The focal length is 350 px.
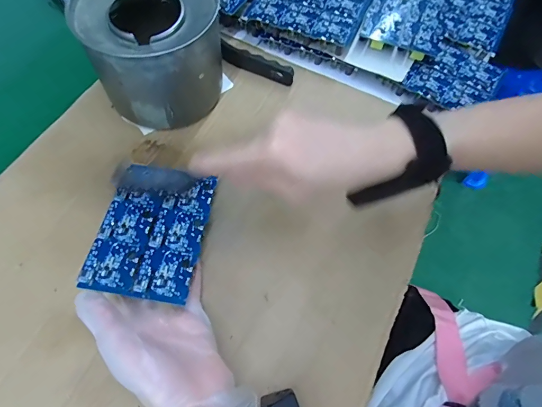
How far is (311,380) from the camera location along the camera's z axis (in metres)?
0.302

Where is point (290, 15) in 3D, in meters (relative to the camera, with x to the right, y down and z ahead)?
(0.023, -0.233, 0.437)

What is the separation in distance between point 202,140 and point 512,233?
1092 millimetres

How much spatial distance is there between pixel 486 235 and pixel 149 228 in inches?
45.40

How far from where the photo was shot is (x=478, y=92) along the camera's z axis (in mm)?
427

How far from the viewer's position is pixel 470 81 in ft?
1.424

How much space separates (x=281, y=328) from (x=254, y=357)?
0.034 meters

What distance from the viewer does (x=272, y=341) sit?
31.2cm

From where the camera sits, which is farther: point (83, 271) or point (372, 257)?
point (372, 257)

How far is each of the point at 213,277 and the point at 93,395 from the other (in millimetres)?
140

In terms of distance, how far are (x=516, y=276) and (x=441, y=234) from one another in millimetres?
234

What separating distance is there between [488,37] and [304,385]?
0.472 metres

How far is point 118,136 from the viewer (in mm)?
387

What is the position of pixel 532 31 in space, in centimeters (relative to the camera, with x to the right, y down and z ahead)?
(55.0, -36.3, 77.8)

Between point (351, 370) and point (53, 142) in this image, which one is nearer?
point (351, 370)

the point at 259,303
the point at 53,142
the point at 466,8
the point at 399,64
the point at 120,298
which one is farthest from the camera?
the point at 466,8

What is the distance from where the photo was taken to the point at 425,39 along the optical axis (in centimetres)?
42.7

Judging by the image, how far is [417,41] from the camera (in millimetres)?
428

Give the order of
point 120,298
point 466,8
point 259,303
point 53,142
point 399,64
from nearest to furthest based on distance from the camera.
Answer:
point 120,298 → point 259,303 → point 53,142 → point 399,64 → point 466,8

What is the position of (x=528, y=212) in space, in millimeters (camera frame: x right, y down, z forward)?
(738, 26, 1059)

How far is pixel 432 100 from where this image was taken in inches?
16.50

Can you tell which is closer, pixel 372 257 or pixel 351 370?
pixel 351 370

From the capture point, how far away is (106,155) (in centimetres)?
37.9
